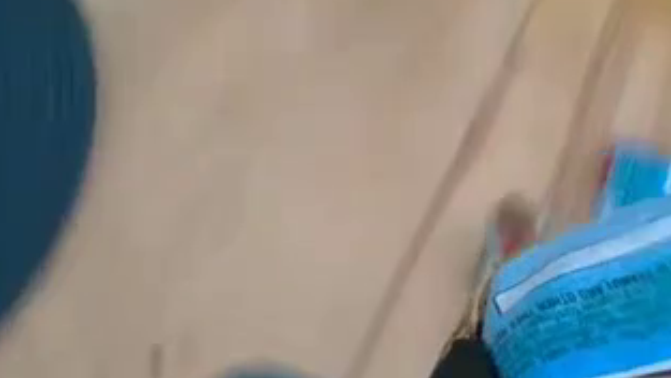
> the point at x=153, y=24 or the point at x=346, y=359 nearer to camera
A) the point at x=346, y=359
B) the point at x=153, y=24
A)
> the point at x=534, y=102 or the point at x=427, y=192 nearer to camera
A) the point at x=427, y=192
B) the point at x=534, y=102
A)
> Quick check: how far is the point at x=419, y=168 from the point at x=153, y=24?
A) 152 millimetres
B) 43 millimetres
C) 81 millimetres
A)
